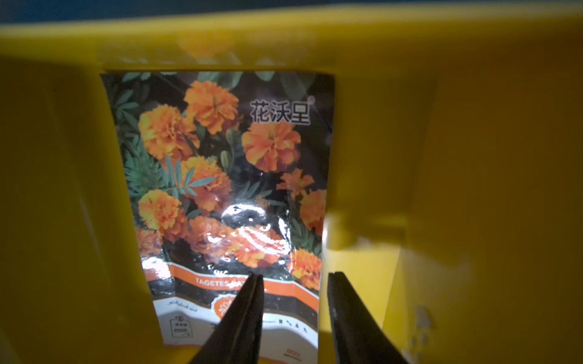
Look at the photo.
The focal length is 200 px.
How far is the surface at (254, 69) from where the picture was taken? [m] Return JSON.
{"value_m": 0.089}

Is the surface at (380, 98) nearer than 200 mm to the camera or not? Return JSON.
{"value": true}

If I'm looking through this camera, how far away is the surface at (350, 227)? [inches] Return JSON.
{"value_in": 4.2}

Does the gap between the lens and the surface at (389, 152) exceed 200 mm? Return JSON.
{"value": false}

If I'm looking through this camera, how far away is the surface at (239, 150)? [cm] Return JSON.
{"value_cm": 10.1}

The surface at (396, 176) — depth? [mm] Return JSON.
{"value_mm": 95}

